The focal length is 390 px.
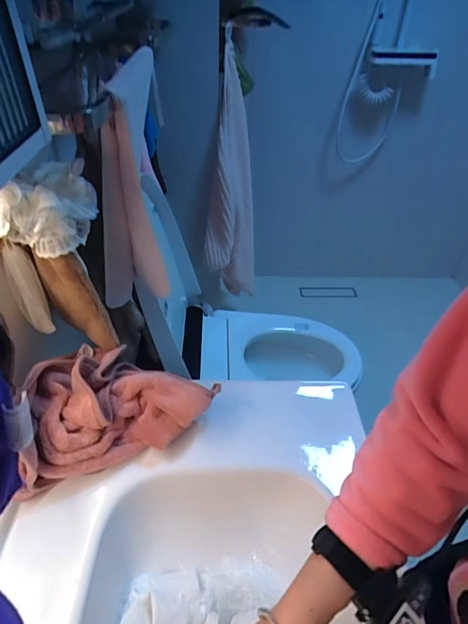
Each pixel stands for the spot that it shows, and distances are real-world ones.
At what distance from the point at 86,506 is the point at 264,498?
0.230 metres

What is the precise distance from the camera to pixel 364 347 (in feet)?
7.004

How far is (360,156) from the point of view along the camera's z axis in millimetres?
2215

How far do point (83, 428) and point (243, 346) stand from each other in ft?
2.826

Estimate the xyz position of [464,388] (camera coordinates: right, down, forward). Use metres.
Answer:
(0.171, 0.057, 0.291)

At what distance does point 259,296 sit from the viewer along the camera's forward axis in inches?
82.69

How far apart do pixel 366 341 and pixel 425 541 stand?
190.8 centimetres

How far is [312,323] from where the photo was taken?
1340 millimetres

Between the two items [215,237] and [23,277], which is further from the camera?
[215,237]

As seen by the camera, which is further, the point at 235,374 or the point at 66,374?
the point at 235,374

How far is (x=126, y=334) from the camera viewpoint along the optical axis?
2.841 feet

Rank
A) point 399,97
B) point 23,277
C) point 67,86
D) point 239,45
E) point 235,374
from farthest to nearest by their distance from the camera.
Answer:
point 399,97 → point 235,374 → point 239,45 → point 67,86 → point 23,277

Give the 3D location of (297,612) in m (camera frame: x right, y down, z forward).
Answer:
(0.051, 0.239, 0.314)

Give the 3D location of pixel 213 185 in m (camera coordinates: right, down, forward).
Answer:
(-0.067, -0.406, 1.265)

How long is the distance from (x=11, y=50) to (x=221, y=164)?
1000mm

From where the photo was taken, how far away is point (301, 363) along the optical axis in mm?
1344

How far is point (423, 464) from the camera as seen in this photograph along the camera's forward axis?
323mm

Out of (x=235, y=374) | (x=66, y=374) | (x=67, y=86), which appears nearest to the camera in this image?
(x=66, y=374)

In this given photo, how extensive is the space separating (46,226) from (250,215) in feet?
3.995

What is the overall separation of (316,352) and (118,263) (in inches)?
32.27

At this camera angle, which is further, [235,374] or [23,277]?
[235,374]

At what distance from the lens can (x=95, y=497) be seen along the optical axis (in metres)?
0.503

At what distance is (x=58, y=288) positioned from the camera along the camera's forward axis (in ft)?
1.664
